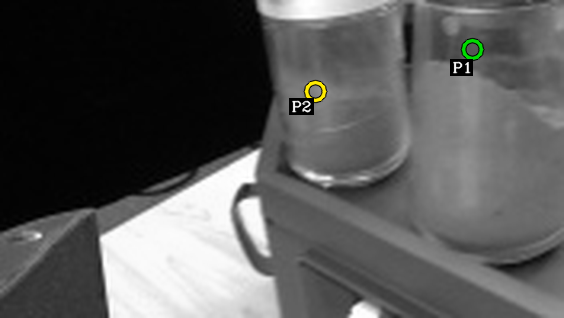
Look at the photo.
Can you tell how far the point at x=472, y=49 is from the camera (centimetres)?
21.9 cm
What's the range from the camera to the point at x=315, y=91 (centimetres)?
27.9 cm
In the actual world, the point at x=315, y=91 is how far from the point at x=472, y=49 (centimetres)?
7.7 cm
